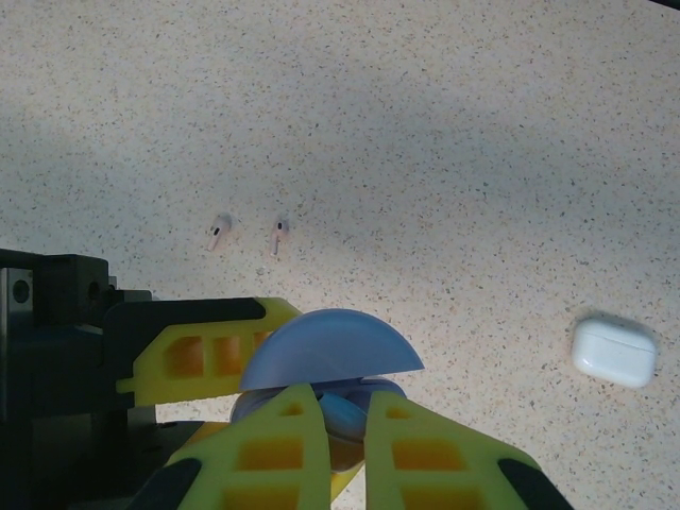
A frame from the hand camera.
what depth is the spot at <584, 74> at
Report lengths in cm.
39.9 centimetres
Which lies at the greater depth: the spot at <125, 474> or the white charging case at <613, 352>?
the white charging case at <613, 352>
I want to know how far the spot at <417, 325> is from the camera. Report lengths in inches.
14.0 inches
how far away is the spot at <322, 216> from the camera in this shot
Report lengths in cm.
38.5 centimetres
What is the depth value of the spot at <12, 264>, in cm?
10.9 centimetres
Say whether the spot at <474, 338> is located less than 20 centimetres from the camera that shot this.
no
